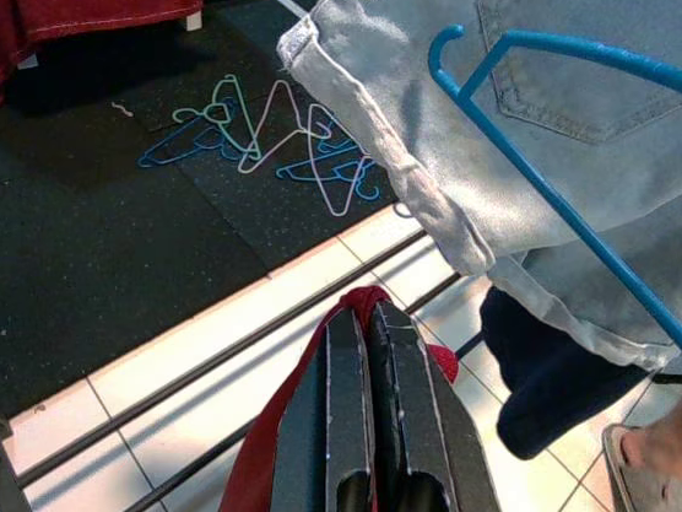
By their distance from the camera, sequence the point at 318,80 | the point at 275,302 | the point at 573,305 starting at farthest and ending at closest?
the point at 275,302
the point at 573,305
the point at 318,80

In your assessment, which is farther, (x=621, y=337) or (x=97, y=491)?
(x=97, y=491)

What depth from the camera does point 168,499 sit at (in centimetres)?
72.6

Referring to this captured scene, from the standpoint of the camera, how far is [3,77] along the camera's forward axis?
43.28 inches

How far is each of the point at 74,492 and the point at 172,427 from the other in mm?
155

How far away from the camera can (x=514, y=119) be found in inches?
10.31

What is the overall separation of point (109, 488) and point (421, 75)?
0.738 m

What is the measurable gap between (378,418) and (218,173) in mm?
1128

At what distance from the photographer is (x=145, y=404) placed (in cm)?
67.9

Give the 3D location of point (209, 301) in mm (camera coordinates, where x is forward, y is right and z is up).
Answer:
(942, -250, -85)

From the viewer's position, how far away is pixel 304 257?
1.058m

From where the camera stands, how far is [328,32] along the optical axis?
9.88 inches

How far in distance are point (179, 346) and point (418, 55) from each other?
748 mm

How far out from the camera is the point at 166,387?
695mm

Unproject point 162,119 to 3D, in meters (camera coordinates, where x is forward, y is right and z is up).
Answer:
(1.222, -0.442, 0.337)

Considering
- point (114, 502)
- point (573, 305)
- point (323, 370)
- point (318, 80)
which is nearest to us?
point (323, 370)

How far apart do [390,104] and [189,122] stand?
3.566ft

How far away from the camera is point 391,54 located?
251 mm

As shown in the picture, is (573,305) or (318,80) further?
(573,305)

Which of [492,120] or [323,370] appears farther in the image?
[492,120]

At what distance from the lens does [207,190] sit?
1.112 metres

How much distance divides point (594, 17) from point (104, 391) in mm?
828

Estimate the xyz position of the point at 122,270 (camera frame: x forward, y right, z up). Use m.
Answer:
(0.943, -0.418, -0.028)
